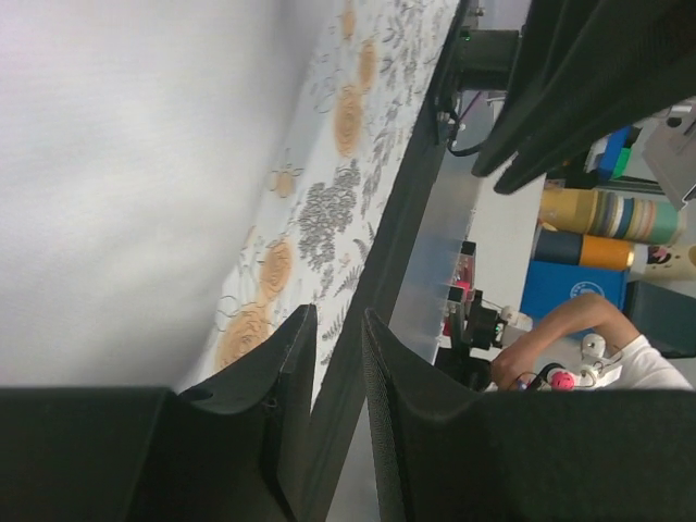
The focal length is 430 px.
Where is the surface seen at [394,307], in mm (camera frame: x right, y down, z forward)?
(57, 44, 448)

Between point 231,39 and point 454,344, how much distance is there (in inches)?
39.22

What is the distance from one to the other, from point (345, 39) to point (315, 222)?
0.102m

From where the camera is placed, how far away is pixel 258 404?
2.64 inches

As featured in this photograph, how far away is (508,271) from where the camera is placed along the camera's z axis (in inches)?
89.29

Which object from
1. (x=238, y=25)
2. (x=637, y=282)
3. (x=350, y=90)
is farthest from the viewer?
(x=637, y=282)

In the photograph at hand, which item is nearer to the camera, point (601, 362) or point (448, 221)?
point (448, 221)

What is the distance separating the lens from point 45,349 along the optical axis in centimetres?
12.1

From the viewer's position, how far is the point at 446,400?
0.233ft

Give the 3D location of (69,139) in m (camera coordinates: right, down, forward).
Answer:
(-0.069, -0.032, 0.108)

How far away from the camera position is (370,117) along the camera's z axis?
0.288 m

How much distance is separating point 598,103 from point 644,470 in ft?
0.413

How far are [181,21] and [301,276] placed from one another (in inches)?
5.52

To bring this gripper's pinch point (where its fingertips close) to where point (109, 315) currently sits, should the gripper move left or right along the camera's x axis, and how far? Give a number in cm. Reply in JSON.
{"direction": "left", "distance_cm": 7.4}

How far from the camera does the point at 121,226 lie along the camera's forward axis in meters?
0.128

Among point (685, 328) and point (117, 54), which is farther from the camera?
point (685, 328)

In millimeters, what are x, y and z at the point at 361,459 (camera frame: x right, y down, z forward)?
(24, 206, 451)

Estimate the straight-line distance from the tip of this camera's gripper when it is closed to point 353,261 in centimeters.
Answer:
16.6

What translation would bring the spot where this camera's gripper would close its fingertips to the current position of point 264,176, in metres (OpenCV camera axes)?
(-0.032, -0.057, 0.041)

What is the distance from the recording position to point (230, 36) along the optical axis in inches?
6.02

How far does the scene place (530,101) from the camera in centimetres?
13.9

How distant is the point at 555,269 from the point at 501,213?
0.416 metres

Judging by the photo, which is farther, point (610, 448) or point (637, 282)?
point (637, 282)

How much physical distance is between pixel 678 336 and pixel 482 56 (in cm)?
215.6

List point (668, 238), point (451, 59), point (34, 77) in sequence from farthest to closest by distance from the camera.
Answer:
point (668, 238) > point (451, 59) > point (34, 77)

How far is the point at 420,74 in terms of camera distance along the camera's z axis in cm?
37.6

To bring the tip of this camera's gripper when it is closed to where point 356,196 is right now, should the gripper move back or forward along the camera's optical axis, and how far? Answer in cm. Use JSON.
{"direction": "forward", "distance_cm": 14.2}
